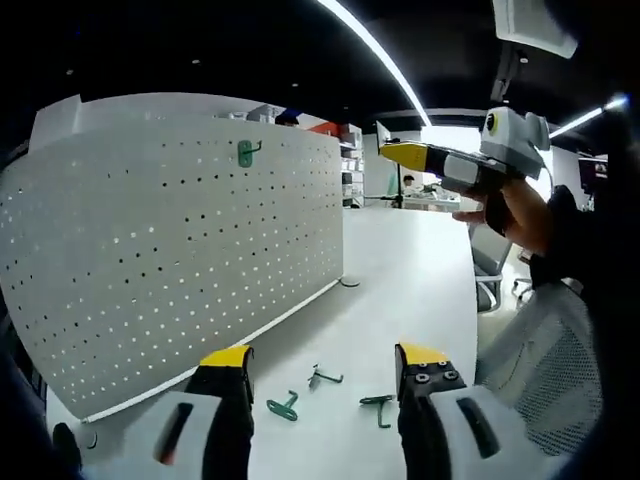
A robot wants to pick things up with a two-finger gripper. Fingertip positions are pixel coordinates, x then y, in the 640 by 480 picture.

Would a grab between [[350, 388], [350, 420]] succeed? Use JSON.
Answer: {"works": false, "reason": "misses"}

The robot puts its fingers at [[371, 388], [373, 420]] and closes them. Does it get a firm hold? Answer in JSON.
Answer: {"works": true}

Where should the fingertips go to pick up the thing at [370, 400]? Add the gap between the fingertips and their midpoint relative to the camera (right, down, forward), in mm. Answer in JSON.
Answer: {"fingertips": [[374, 413], [381, 392]], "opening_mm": 36, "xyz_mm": [70, 195, 208]}

